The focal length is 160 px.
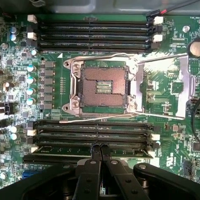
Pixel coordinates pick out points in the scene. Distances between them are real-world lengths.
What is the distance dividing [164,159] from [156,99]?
78mm

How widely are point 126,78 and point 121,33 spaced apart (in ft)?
0.182

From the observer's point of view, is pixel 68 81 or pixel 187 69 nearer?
pixel 187 69

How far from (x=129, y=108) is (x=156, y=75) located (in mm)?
54

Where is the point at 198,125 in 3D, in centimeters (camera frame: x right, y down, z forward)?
(12.2, 3.3, 21.2)

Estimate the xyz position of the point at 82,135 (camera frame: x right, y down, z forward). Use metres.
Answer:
(-0.022, 0.046, 0.208)

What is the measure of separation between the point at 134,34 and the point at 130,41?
0.41 inches

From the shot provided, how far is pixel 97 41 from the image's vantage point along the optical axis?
0.664 ft

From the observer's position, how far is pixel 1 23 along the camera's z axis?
0.661 ft

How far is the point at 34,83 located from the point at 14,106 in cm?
4.0

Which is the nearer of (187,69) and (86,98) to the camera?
(187,69)

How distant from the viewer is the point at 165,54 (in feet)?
0.683

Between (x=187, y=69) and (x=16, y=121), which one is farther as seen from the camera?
(x=16, y=121)

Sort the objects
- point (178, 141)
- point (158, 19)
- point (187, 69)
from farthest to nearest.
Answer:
point (178, 141), point (158, 19), point (187, 69)

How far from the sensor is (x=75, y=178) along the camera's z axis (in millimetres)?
98

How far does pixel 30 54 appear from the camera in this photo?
20.1 centimetres

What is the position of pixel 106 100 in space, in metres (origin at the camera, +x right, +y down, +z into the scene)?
(0.008, 0.000, 0.206)

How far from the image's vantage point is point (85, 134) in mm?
205

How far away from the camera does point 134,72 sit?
0.203 metres

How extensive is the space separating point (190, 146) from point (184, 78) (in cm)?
10.5

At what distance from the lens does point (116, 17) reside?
0.203 meters

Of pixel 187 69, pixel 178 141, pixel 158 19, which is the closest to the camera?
pixel 187 69

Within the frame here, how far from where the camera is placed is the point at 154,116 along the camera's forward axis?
0.211 meters
